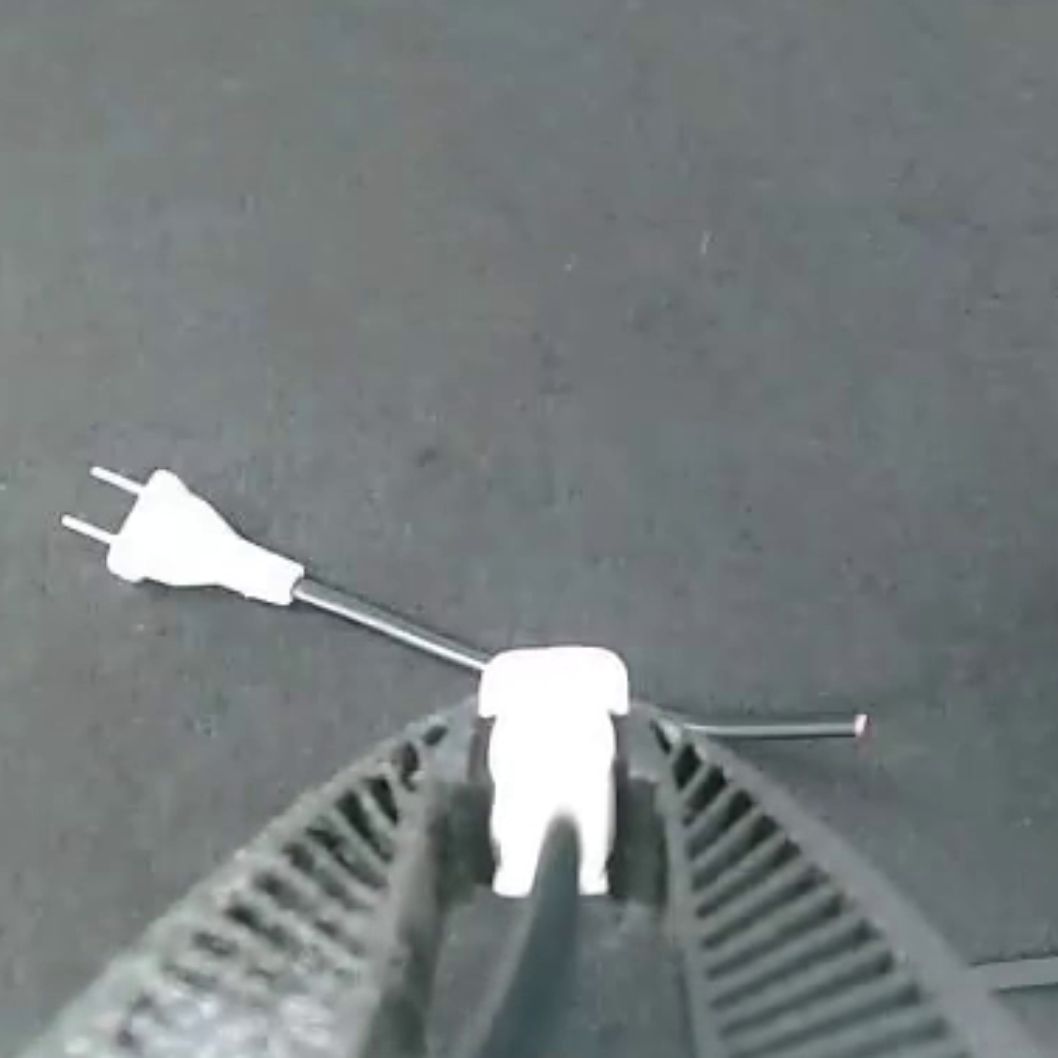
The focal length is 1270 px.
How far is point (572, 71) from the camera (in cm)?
30.7
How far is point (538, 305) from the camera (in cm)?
28.7
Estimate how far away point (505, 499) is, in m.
0.272
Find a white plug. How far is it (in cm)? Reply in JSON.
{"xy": [173, 541], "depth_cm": 27.6}
